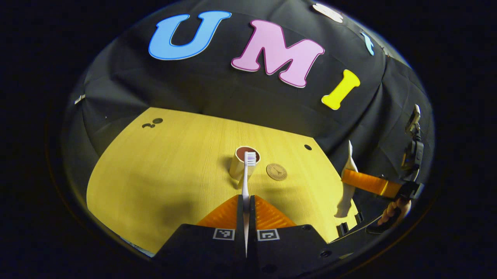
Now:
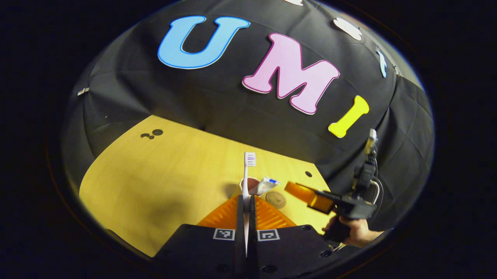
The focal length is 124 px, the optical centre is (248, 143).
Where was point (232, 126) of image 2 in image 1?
[227, 106]
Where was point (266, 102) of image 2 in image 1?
[257, 80]
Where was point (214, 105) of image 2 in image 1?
[208, 88]
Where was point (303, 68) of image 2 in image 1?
[287, 47]
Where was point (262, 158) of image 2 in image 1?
[260, 135]
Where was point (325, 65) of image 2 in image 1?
[309, 43]
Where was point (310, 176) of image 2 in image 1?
[310, 149]
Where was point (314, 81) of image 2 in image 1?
[300, 57]
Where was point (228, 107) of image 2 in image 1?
[221, 88]
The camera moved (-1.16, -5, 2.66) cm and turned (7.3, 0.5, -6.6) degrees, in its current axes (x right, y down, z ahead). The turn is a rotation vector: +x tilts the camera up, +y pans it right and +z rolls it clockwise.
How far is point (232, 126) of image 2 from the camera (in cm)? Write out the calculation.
Same point in image 1: (227, 106)
Lens distortion: too large to triangulate
Depth ~ 56.7 cm
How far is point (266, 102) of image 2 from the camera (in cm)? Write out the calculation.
Same point in image 1: (257, 80)
Lens distortion: too large to triangulate
Depth ~ 47.5 cm
